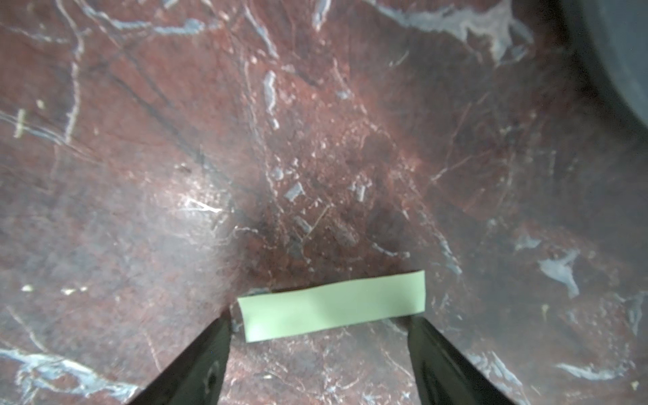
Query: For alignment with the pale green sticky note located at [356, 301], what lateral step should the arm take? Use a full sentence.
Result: Relative to the jaws, the side-to-side position of the pale green sticky note located at [356, 301] is 1.5 cm right.
